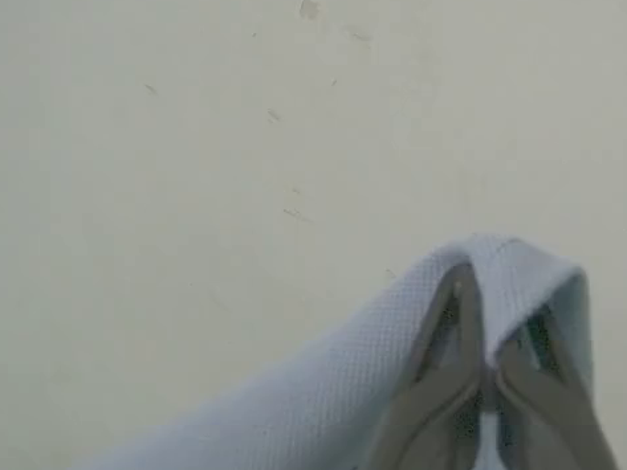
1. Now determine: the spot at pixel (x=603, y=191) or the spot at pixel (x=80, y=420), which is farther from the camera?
spot at pixel (x=80, y=420)
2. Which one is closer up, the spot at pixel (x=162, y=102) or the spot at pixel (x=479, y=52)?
spot at pixel (x=479, y=52)
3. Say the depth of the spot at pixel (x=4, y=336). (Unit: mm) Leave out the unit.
899
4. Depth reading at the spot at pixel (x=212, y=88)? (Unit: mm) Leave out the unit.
608
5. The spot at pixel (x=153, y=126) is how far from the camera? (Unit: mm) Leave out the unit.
658
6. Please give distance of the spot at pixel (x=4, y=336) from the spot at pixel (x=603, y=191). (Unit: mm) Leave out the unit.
740
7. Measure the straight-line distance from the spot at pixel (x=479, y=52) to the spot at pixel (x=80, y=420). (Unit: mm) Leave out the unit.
681
